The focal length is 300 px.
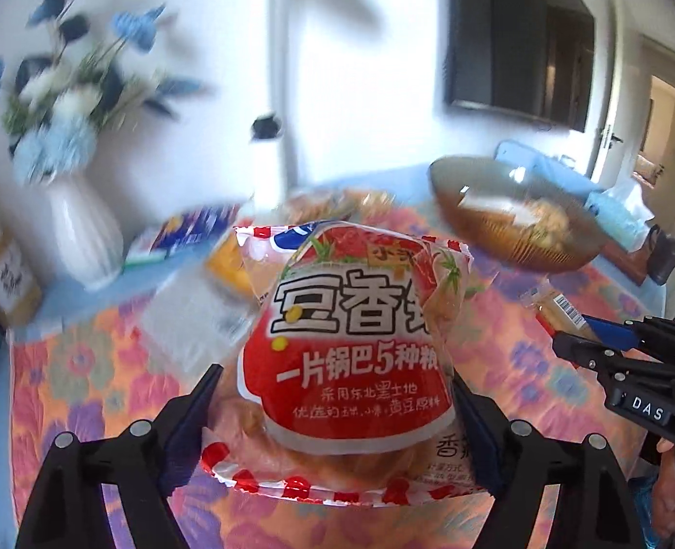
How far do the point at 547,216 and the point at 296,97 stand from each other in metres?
0.399

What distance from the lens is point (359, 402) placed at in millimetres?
72

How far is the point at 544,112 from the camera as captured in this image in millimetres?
573

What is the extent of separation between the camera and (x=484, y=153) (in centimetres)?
70.4

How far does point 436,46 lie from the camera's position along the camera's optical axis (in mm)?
438

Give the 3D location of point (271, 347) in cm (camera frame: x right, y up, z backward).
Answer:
(-1.8, -2.0, -7.8)

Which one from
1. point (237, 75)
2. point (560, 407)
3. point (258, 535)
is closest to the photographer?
point (258, 535)

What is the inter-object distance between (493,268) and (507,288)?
0.116 ft

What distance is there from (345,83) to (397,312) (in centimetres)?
46.3

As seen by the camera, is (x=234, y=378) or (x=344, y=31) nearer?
(x=234, y=378)

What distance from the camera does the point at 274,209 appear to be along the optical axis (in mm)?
399

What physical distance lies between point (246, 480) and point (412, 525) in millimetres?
139

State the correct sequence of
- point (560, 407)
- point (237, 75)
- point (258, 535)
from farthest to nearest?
point (237, 75)
point (560, 407)
point (258, 535)

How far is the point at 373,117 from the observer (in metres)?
0.484

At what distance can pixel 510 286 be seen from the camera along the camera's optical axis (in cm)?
30.5

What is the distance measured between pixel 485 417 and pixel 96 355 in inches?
12.38

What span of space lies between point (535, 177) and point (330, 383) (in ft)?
1.689

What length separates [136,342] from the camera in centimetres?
23.2

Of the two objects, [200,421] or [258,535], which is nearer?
[200,421]

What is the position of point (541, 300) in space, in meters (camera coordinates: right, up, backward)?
(0.149, -0.017, -0.181)

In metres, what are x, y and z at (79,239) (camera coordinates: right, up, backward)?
(-0.294, 0.045, -0.248)

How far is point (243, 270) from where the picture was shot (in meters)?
0.279

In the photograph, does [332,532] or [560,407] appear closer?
[332,532]
